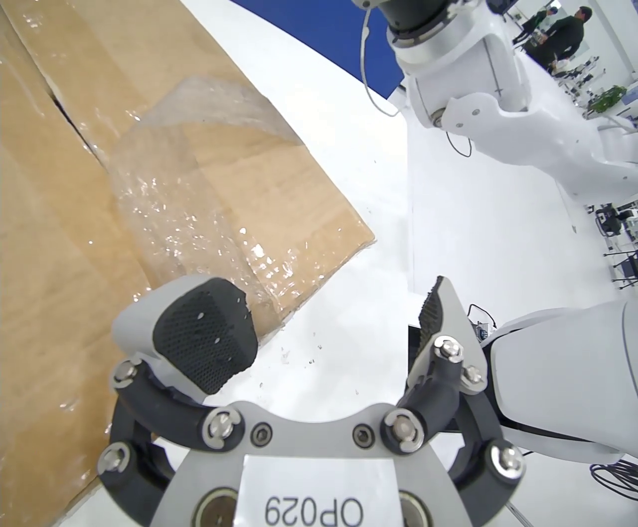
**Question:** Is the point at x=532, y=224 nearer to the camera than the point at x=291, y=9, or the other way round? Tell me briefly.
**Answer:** The point at x=291, y=9 is nearer the lens.

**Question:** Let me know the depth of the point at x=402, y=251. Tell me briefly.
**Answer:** The depth is 427 millimetres.

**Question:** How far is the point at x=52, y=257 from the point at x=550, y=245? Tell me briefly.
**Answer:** Estimated: 3604 millimetres.

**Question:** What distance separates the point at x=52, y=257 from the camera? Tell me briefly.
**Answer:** I'd say 205 millimetres.

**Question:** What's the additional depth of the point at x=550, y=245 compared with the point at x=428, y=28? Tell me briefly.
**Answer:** By about 2244 millimetres.

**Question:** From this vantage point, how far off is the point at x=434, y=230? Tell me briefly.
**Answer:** Close to 1638 millimetres.

